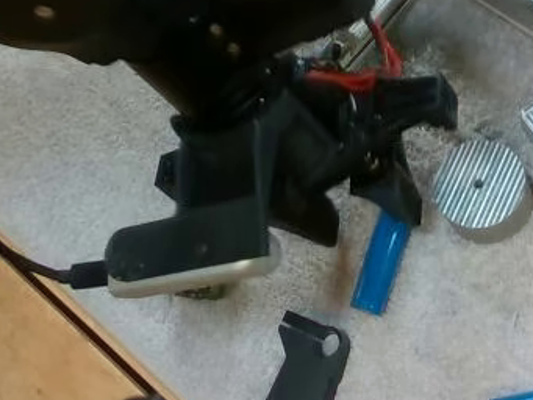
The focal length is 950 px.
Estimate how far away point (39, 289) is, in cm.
60.1
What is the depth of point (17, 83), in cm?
66.1
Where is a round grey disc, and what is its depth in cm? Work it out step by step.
Position in the image: (480, 182)
Edges: (449, 155), (519, 224)
Size in the image = √((519 − 449)² + (224 − 155)²) = 98 px
Actual size ≈ 5.2 cm
Depth = focal length × actual size / size in the image = 950 × 5.2 / 98 = 50.4 cm
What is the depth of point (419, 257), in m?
0.528
